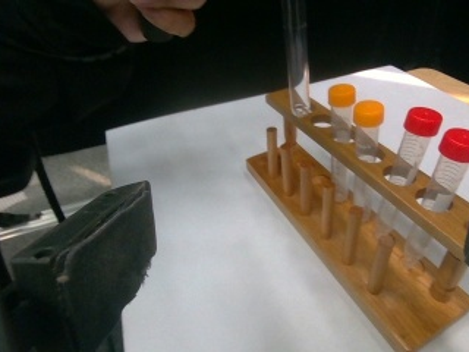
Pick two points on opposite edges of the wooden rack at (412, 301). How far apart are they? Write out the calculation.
Physical size ≈ 24.7 cm
Edges: (281, 91), (462, 314)
Size in the image = √((462 − 281)² + (314 − 91)²) = 287 px
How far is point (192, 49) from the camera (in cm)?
95.1
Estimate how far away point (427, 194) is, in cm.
20.3
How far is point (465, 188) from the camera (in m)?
0.336
